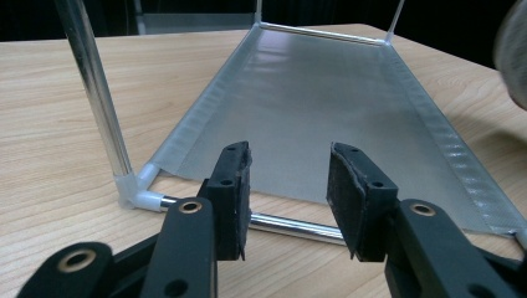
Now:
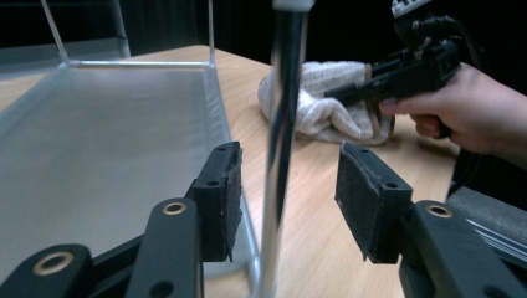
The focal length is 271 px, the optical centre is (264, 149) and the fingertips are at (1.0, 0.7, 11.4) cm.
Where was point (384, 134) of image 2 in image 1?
out of view
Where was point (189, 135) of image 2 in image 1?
[394, 101]
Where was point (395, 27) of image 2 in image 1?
out of view
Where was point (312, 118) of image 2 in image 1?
out of view
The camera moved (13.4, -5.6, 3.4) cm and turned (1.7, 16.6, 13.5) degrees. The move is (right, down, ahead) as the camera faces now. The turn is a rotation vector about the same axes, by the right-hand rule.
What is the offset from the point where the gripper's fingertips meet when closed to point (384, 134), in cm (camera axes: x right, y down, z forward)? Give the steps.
Match in image 1: out of view, so can't triangulate
Estimated depth ≈ 33.2 cm
Right of the camera ≈ 14.9 cm
Down from the camera ≈ -1.8 cm
Offset = (right, down, depth) - fingertips = (14.9, -1.8, 33.2) - (1.0, 0.7, 11.4) = (13.9, -2.5, 21.8) cm
Between the fingers? no
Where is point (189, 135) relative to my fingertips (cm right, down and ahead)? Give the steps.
Match in image 1: (394, 101)
Lens distortion: small
With the camera's turn undone = (394, 101) rotated by (-1.7, -16.6, -13.5) degrees = (295, 95)
Disparity in x = 295 - 189 = 106 px
Pixels from centre = 295 - 264 = 31 px
Depth = (focal length · move right - pixels from centre · move ahead) / disparity = (271 · 13.4 - 31 · 3.4) / 106 = (3631.4 - 105.4) / 106 = 3526 / 106 = 33.3 cm
Right of the camera = (x - centre x) · depth / focal length = (189 - 264) · 33.3 / 271 = -9.2 cm
Down from the camera = (y - centre y) · depth / focal length = (135 - 149) · 33.3 / 271 = -1.7 cm
Offset = (right, down, depth) - fingertips = (-9.2, -1.7, 33.3) - (1.0, 0.7, 11.4) = (-10.2, -2.4, 21.9) cm
Between the fingers? no
